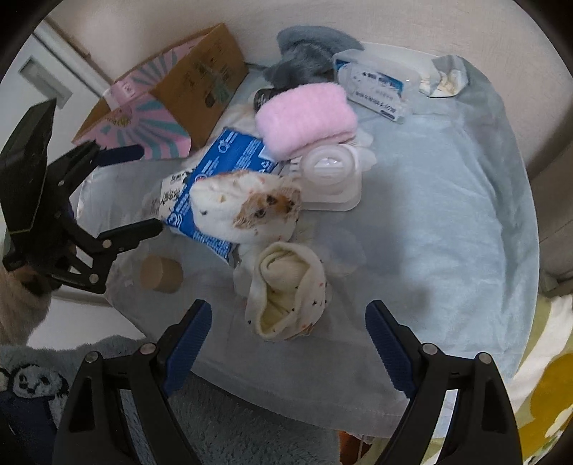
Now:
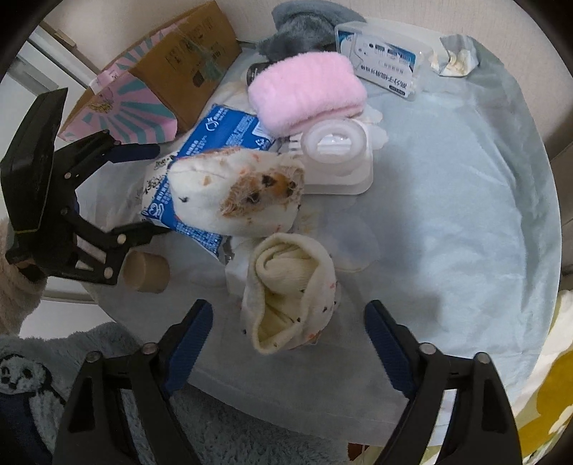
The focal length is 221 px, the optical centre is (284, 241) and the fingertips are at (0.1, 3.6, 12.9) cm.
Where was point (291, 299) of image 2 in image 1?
[287, 295]
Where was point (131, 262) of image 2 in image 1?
[147, 265]
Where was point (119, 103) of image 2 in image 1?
[137, 119]
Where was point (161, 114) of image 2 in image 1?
[176, 132]
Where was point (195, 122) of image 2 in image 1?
[207, 140]
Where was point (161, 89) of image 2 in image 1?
[176, 109]
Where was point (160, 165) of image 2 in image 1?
[176, 180]
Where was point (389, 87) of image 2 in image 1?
[380, 111]
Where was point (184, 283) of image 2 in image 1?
[196, 284]
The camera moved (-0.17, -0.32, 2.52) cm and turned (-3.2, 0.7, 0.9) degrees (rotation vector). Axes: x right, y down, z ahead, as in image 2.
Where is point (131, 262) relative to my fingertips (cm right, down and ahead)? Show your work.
Match in image 1: (147, 265)
Lens distortion: too large to triangulate
Depth by eye ~ 13.9 cm
Right of the camera ~ -11.7 cm
Down from the camera ~ 1.6 cm
Offset = (right, down, depth) - fingertips = (-11.7, 1.6, 13.9) - (0.1, 3.6, 12.9) = (-11.8, -2.0, 1.0) cm
Would the fingertips close on that exact spot? no
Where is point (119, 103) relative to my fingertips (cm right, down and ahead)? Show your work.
Match in image 1: (137, 119)
Lens distortion: too large to triangulate
Depth by eye ~ 13.9 cm
Right of the camera ~ -16.4 cm
Down from the camera ~ -13.7 cm
Offset = (right, down, depth) - fingertips = (-16.4, -13.7, 13.9) - (0.1, 3.6, 12.9) = (-16.5, -17.3, 1.0) cm
Would the fingertips close on that exact spot? no
